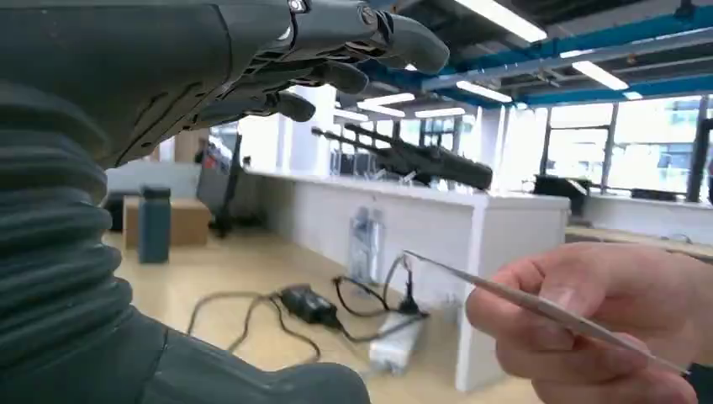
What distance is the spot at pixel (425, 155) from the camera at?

Around 51.8 cm.

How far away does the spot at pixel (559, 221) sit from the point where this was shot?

Around 49.5 cm.

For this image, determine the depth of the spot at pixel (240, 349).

Around 51.9 cm.

